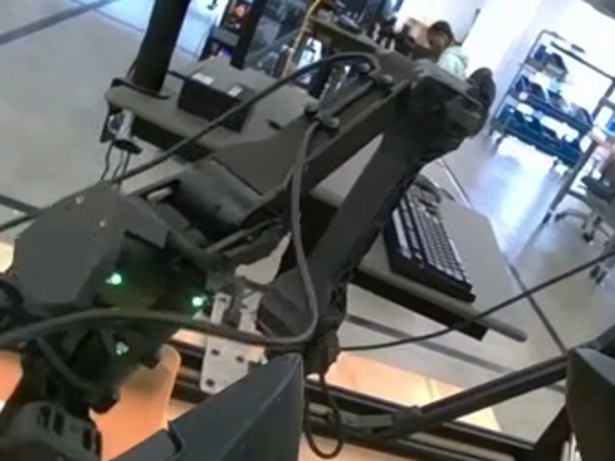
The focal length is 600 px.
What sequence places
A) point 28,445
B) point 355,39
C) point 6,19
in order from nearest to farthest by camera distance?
1. point 28,445
2. point 355,39
3. point 6,19

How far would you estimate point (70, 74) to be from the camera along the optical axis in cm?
371.4

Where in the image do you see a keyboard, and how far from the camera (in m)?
[437, 250], 1.041 m

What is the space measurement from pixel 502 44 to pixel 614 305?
7.721 ft

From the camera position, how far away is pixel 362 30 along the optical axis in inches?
137.40

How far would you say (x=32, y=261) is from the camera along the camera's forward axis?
350 mm

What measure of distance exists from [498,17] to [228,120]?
180.94 inches

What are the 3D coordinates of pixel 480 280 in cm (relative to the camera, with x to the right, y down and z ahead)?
(31.0, 8.9, 103.9)

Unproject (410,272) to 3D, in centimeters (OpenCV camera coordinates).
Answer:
(17.0, 7.0, 96.5)

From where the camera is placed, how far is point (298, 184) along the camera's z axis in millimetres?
421

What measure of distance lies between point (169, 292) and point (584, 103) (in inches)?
201.60

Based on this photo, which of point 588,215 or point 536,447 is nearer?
point 536,447

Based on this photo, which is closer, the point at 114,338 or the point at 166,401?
the point at 114,338

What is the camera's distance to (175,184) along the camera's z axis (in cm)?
42.1

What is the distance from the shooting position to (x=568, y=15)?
15.480 ft

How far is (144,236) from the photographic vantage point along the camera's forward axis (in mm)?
356

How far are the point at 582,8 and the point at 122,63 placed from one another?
353.8 centimetres

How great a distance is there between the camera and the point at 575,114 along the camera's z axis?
4791mm
